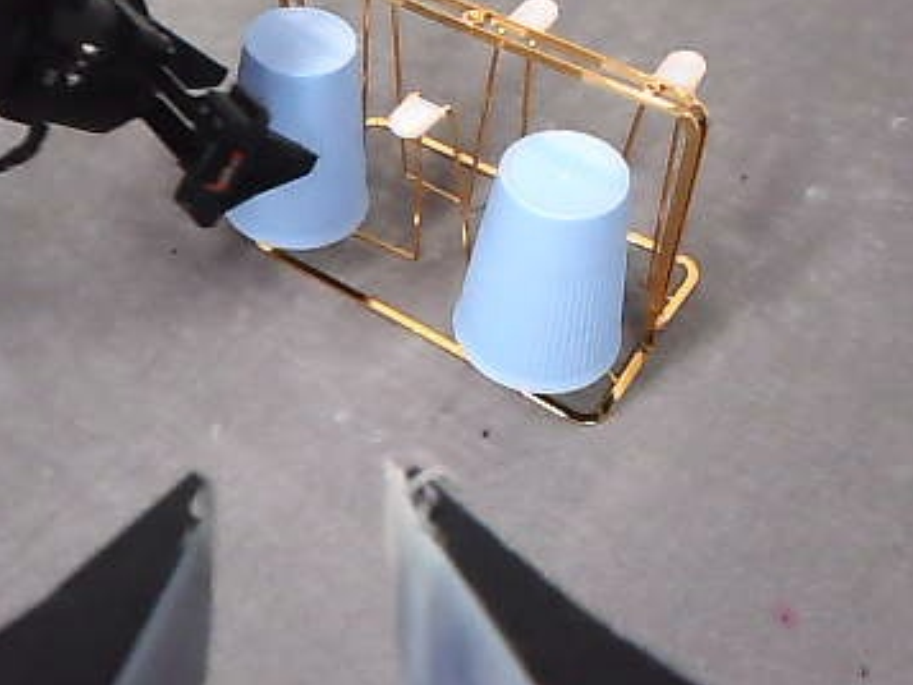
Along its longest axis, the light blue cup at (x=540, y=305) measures 12.2 centimetres.
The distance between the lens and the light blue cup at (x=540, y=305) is 50.5 centimetres.
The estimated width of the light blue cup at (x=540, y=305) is 6.8 centimetres.
